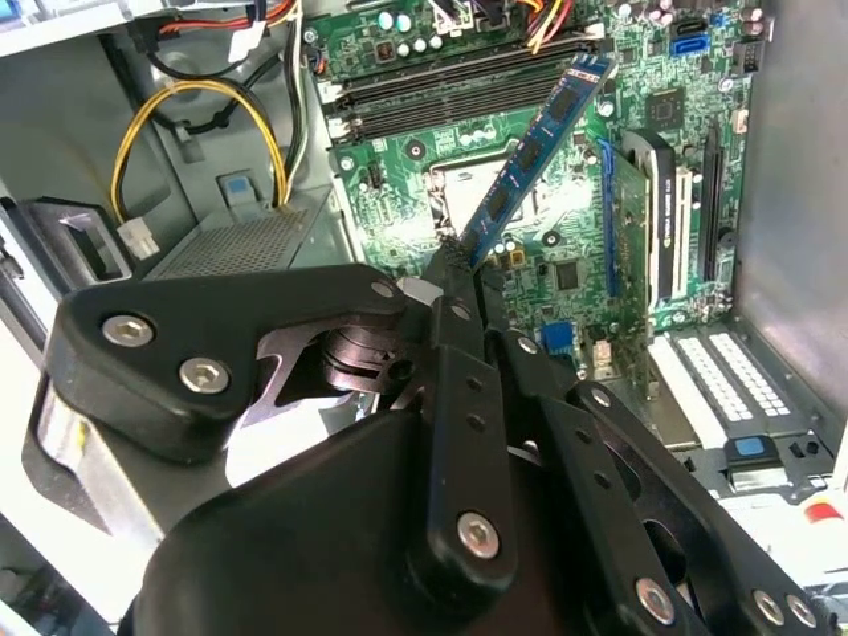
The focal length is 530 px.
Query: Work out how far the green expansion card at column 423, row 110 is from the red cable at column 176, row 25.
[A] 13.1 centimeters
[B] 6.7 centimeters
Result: A
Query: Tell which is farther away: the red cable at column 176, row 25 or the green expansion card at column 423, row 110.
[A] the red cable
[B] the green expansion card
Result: B
